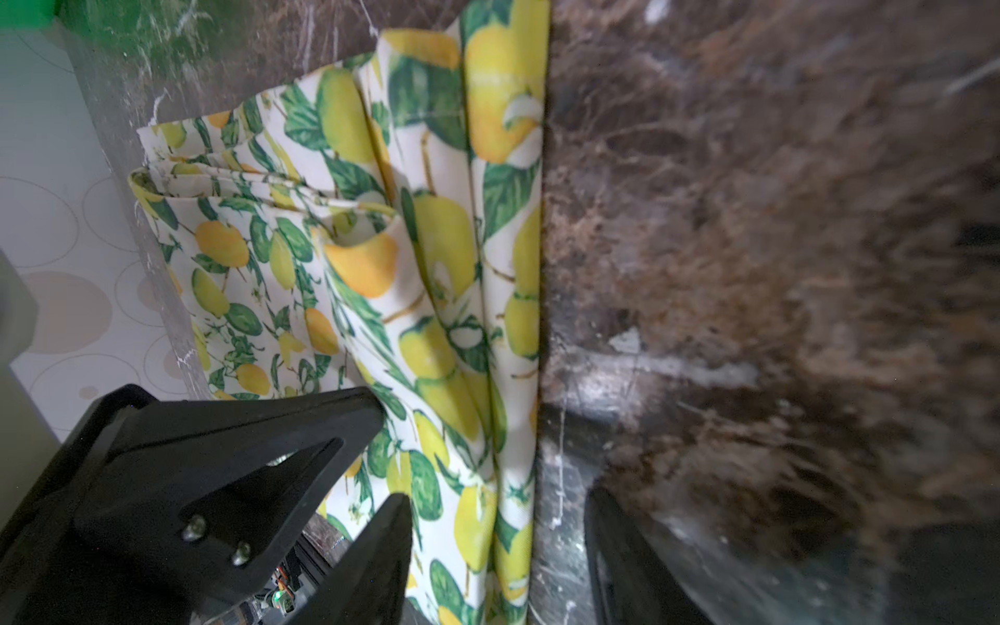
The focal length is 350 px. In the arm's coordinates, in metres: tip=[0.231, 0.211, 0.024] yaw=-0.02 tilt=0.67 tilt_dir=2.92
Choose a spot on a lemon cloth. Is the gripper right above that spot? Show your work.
Lemon cloth: at (422, 172)
Going straight down, the gripper lands at: (517, 490)
Gap right in the picture ≈ -0.021 m
Gap up in the picture ≈ 0.081 m
Picture right, in the arm's axes = (cos(yaw), sin(yaw)) = (cos(-0.02), sin(-0.02)) = (1.000, -0.020)
Picture up, in the arm's axes = (-sin(yaw), cos(yaw)) = (0.020, 1.000)
Move = gap right × picture right + gap up × picture up = -0.021 × (1.000, -0.020) + 0.081 × (0.020, 1.000) = (-0.019, 0.081) m
Target = tip + move = (0.231, 0.211) + (-0.019, 0.081) = (0.212, 0.292) m
Distance to move = √((-0.019)² + 0.081²) = 0.083 m
Lined up (within 0.02 m)? 0.083 ≥ 0.02, so no
